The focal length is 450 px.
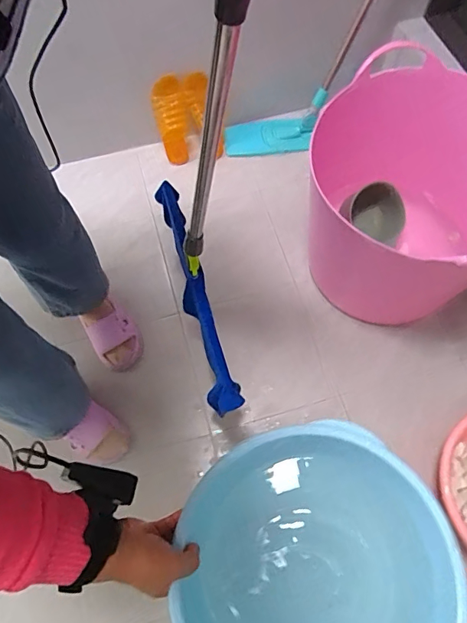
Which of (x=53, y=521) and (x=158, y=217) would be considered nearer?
(x=53, y=521)

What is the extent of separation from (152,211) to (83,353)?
42.3 cm

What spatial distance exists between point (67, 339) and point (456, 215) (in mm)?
980

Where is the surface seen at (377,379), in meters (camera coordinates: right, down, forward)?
(0.330, 0.157, 1.033)

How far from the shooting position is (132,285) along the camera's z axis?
115.5 centimetres

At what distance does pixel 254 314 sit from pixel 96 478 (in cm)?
70.1

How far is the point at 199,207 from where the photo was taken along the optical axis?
659 mm

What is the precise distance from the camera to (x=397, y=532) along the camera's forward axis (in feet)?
1.73

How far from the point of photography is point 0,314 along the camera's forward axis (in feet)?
1.99

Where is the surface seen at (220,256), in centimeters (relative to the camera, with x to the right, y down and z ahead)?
(-3.2, -13.9, 113.5)

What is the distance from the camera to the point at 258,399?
40.18 inches

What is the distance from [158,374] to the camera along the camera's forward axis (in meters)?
1.06

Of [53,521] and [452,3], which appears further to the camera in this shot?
[452,3]

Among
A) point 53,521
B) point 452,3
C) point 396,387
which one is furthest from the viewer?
point 452,3

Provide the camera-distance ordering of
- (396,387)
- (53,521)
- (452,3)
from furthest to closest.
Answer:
(452,3)
(396,387)
(53,521)

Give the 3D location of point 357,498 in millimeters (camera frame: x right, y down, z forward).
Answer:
(155, 234, 564)

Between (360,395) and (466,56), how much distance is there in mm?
874

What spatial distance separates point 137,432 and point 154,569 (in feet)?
1.86

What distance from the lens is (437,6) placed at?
3.782 feet

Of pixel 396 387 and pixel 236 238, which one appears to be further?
pixel 236 238

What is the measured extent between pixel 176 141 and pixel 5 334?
2.742 ft

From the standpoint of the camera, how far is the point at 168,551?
44.5cm

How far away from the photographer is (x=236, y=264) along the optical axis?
1140 mm
